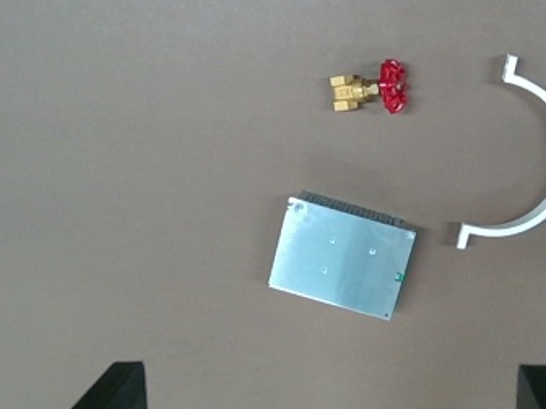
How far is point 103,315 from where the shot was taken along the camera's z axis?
751 mm

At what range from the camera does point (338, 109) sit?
0.61 meters

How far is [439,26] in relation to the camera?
591mm

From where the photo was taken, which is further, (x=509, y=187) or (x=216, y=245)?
(x=216, y=245)

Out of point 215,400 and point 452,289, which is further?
point 215,400

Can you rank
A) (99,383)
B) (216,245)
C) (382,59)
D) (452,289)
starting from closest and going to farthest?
(99,383)
(382,59)
(452,289)
(216,245)

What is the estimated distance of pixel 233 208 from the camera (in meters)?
0.69

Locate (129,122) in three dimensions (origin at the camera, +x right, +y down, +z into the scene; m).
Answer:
(-0.149, -0.087, 0.688)

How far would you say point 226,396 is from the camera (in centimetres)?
74.2

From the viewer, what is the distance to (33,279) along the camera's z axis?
29.87 inches

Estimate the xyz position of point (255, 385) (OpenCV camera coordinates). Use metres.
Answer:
(-0.017, 0.202, 0.731)

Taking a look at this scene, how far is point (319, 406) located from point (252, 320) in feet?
0.41

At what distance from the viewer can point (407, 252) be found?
0.62 m

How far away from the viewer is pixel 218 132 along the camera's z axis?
0.67 metres

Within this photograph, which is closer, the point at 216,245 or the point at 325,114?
the point at 325,114

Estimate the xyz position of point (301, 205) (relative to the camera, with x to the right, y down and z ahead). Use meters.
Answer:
(0.029, 0.000, 0.629)

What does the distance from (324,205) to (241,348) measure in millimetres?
203

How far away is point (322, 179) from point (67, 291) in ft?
1.05

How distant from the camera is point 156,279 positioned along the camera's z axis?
2.381 ft

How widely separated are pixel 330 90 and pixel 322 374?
31.3cm

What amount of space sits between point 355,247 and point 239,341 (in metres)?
0.18

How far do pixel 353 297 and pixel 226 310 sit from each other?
0.500 ft

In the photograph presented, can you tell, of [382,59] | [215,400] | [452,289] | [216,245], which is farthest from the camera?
[215,400]
